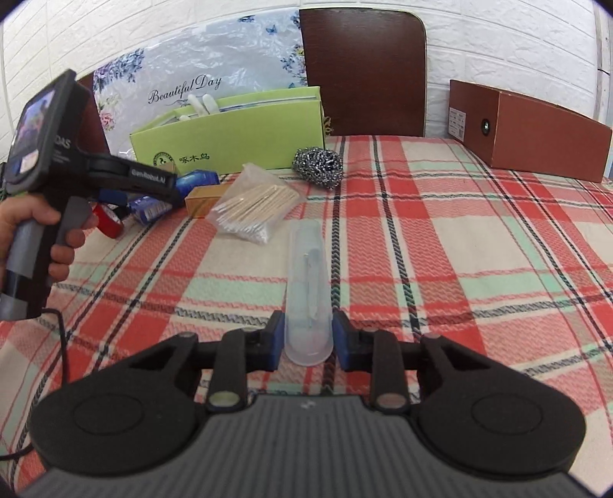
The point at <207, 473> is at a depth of 3.5 centimetres.
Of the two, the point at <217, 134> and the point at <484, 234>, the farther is the point at <217, 134>.
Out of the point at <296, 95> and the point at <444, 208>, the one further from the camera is the point at <296, 95>.
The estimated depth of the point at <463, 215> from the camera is 25.2 centimetres.
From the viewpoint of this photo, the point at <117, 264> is 23.4 centimetres away.
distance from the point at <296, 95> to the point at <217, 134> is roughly 18.2 centimetres
